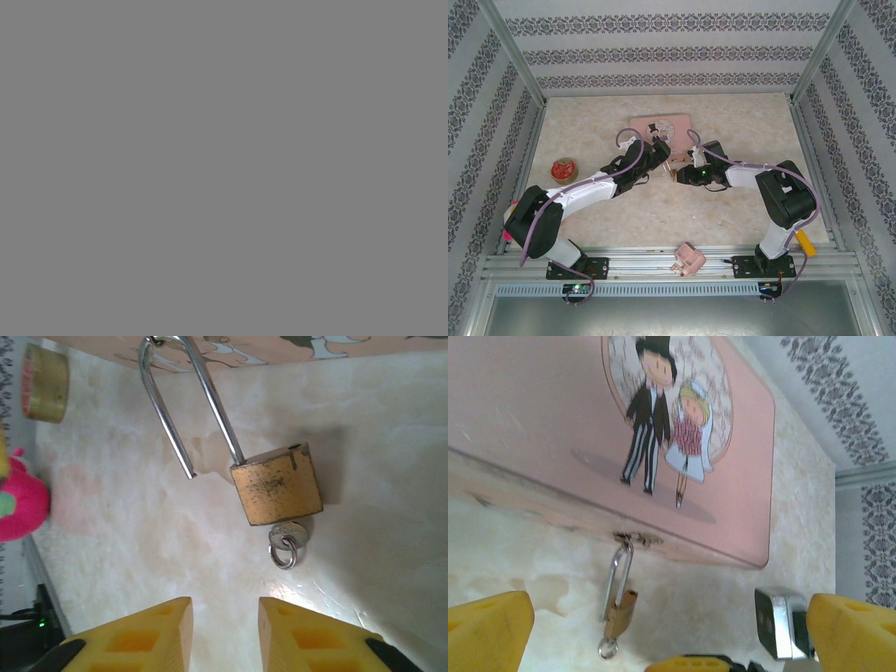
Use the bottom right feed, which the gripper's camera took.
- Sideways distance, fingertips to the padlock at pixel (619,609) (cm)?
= 3.5 left
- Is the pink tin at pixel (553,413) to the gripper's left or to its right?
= left
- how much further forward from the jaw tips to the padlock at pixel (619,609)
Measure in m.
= 0.074
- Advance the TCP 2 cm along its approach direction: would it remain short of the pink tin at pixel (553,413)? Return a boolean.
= true
